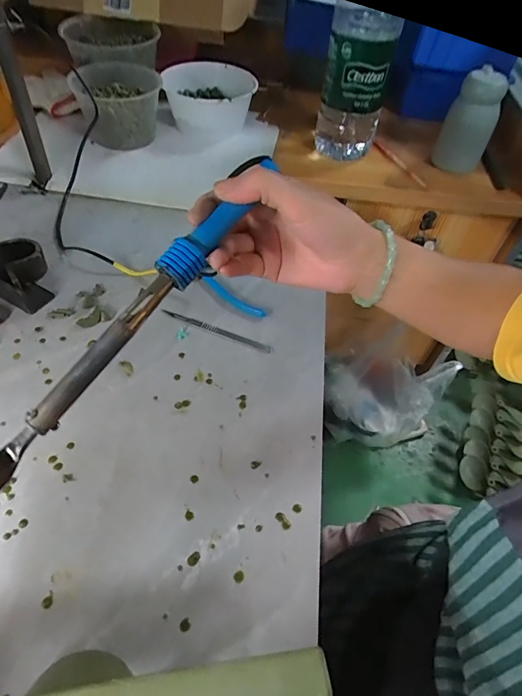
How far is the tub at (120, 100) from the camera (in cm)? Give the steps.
Edge pixels: (67, 83), (162, 83)
Physical span ≈ 16.5 cm
Span in the image = 162 - 67 = 95 px
Focal length ≈ 410 px
Depth = focal length · physical span / span in the image = 410 · 16.5 / 95 = 71.2 cm
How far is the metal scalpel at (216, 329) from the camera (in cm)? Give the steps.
Edge pixels: (161, 311), (271, 351)
Physical span ≈ 13.9 cm
Span in the image = √((271 - 161)² + (351 - 311)²) = 117 px
Depth = focal length · physical span / span in the image = 410 · 13.9 / 117 = 48.7 cm
